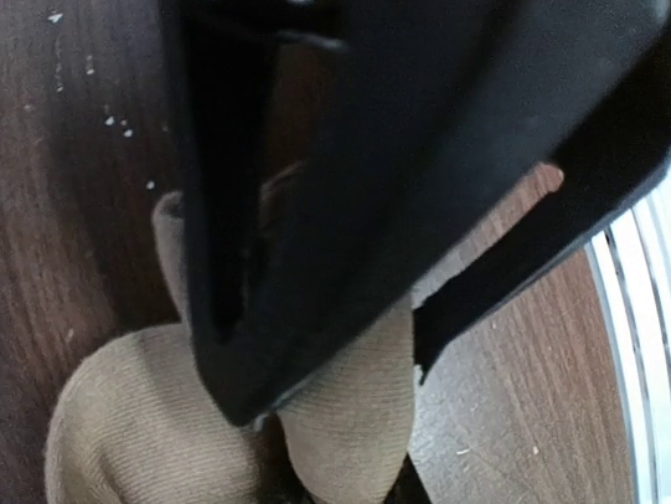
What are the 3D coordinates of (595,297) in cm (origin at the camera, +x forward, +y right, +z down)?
(14.3, 10.3, 1.8)

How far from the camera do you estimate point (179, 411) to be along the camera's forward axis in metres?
0.079

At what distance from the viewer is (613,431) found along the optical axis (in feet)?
0.460

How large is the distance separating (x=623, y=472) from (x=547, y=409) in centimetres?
7.4

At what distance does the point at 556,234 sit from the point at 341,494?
0.059 m

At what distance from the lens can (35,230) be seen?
0.267 feet

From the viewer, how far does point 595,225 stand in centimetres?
6.3

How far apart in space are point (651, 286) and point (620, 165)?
14.8 cm

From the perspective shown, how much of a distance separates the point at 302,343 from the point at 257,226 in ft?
0.079

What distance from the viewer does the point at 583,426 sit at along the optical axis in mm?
133

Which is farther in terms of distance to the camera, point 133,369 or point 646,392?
point 646,392

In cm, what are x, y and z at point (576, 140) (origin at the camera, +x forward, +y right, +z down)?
(6.4, 4.3, -2.0)

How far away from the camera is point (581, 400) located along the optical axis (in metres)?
0.134

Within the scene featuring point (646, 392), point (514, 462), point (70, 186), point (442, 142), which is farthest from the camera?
point (646, 392)

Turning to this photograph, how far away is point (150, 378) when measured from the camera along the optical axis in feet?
0.262

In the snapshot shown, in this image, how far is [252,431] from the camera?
0.080 metres

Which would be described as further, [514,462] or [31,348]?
[514,462]

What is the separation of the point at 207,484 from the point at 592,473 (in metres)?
0.150

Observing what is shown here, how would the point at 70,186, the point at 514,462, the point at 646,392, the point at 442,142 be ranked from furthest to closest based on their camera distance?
the point at 646,392
the point at 514,462
the point at 70,186
the point at 442,142

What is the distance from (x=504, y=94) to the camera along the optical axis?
0.082 feet

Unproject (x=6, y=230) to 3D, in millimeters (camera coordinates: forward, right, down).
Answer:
(79, -78, -5)

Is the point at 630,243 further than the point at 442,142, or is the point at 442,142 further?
the point at 630,243
